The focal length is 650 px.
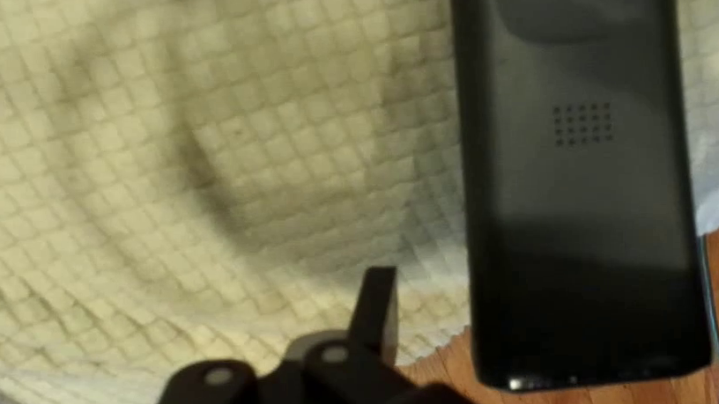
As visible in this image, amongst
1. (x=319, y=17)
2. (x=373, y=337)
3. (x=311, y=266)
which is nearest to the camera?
(x=373, y=337)

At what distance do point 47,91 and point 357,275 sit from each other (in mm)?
86

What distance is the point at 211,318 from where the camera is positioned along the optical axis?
0.182 metres

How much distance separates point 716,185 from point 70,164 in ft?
0.571

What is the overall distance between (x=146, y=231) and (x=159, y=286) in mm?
17

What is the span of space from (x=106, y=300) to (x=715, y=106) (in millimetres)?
167

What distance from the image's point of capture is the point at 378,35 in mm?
151

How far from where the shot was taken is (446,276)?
7.40 inches

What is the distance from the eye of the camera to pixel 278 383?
117 millimetres

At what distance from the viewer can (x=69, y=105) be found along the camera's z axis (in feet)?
0.522

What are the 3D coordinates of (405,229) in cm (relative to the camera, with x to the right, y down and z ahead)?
(1.3, 0.7, 17.5)

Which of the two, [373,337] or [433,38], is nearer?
[373,337]

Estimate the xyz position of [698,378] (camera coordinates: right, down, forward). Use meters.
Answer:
(0.517, 0.270, 0.924)

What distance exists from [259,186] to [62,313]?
2.41 inches

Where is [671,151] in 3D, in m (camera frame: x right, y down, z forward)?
(0.064, -0.011, 0.127)

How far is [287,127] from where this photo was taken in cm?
15.9

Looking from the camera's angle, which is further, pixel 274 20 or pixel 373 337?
pixel 274 20

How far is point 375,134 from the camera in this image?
0.525ft

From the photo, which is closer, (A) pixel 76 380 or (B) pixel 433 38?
(B) pixel 433 38

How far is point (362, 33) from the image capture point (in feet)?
0.495

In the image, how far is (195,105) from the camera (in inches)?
6.20

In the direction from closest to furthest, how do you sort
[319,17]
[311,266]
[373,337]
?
[373,337], [319,17], [311,266]

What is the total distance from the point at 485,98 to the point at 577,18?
2.4cm
